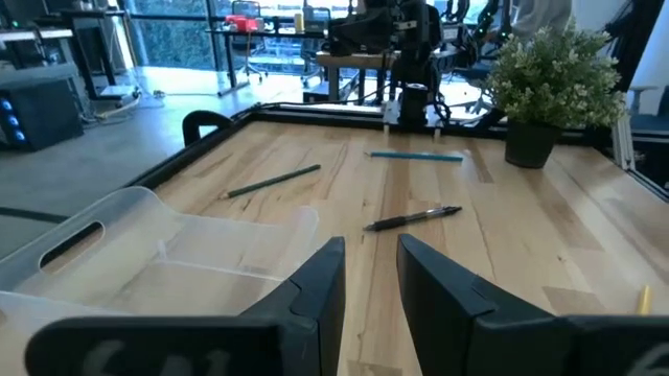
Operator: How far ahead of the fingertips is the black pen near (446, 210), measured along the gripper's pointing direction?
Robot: 31.1 centimeters.
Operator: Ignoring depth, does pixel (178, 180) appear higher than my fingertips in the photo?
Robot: Yes.
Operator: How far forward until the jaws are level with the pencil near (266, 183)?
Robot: 38.0 centimeters.
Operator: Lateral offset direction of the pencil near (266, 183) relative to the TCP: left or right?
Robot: Left.
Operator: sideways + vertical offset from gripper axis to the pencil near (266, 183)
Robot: 11.8 centimeters left / 10.5 centimeters down.
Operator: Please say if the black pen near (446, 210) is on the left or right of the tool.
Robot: Right.
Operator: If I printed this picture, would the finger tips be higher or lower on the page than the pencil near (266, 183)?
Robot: Lower.
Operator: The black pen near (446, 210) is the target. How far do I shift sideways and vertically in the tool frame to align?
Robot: 13.1 centimeters right / 11.8 centimeters down.
